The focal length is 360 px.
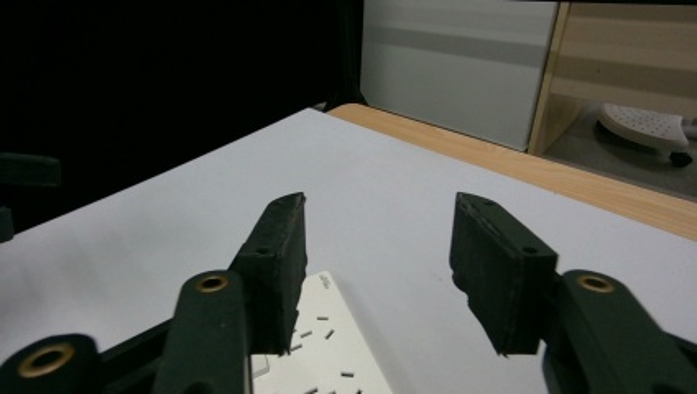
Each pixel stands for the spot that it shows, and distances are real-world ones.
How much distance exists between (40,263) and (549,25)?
145.0 cm

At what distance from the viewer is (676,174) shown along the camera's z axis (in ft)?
4.426

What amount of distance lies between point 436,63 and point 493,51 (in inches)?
9.50

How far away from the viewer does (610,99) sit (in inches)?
47.64

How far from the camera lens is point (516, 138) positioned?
4.759ft

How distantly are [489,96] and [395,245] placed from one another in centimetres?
130.0

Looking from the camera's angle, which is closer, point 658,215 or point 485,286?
point 485,286

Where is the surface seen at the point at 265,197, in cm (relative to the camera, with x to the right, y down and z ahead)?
(-9.5, 0.1, 41.3)

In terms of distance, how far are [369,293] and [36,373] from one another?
0.832 feet

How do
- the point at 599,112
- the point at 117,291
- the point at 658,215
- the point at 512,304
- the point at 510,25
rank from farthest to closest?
the point at 599,112 > the point at 510,25 > the point at 658,215 > the point at 117,291 > the point at 512,304

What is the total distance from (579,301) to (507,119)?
1535 mm

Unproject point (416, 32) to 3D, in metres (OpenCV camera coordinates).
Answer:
(0.289, -0.692, 1.494)

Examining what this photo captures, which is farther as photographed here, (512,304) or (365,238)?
(365,238)

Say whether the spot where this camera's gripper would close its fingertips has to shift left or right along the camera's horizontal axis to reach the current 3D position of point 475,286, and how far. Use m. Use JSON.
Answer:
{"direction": "right", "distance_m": 0.022}

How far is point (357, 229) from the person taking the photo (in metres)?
0.355

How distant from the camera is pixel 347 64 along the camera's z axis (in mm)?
1496

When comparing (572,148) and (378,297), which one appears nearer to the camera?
(378,297)

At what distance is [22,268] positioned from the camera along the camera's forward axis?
34.8 centimetres

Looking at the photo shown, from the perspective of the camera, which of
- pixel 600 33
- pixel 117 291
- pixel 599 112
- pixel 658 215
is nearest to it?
pixel 117 291

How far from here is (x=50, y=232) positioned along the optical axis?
0.391 meters

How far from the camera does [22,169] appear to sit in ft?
0.950

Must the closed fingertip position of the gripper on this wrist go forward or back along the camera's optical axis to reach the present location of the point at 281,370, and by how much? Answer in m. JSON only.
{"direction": "forward", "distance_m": 0.106}

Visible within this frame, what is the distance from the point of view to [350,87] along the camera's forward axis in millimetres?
1573

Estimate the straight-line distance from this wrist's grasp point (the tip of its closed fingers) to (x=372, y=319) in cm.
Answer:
18.0

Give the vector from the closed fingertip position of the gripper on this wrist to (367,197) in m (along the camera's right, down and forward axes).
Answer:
(0.013, -0.005, 0.284)

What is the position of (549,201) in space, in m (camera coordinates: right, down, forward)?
(0.206, 0.005, 0.364)

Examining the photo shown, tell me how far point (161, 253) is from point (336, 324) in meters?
0.208
